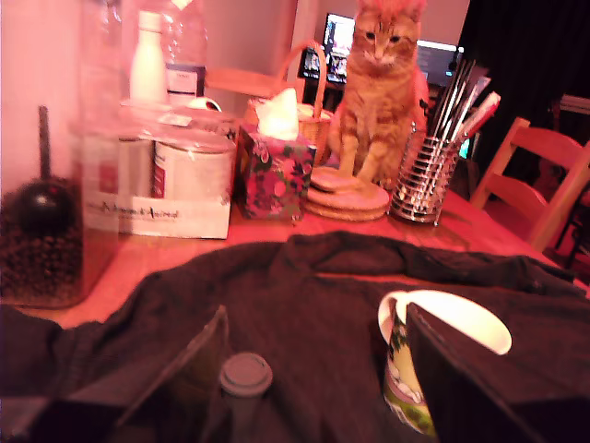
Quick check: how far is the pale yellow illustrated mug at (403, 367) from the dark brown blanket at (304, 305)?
around 14.7 cm
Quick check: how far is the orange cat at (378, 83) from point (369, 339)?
around 52.0 cm
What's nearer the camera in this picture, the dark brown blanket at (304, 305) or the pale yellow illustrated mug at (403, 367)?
the pale yellow illustrated mug
